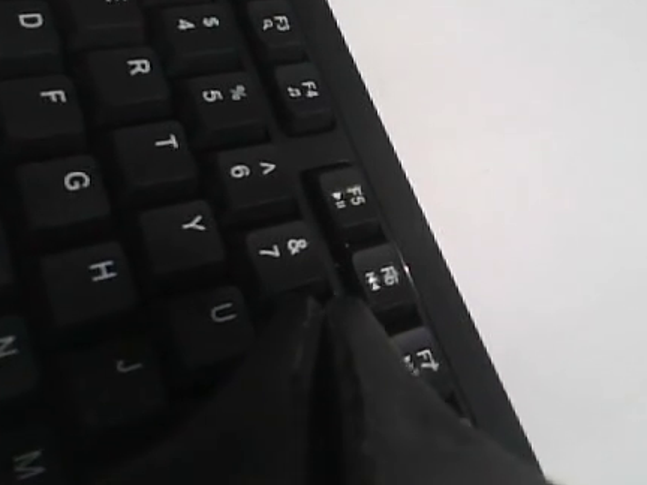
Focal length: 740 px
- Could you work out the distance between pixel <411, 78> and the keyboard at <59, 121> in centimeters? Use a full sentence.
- Between pixel <411, 78> and the keyboard at <59, 121>, the distance is 10.8 centimetres.
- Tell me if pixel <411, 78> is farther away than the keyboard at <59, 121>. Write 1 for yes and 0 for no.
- 1
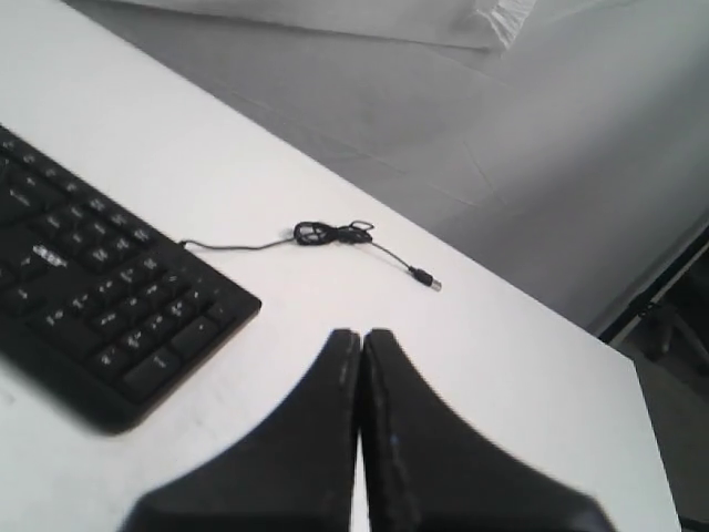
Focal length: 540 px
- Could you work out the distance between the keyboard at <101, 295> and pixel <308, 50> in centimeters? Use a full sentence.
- Between the keyboard at <101, 295> and pixel <308, 50>, the distance is 79.8 centimetres.
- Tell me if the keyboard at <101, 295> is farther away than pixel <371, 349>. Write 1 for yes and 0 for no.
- 1
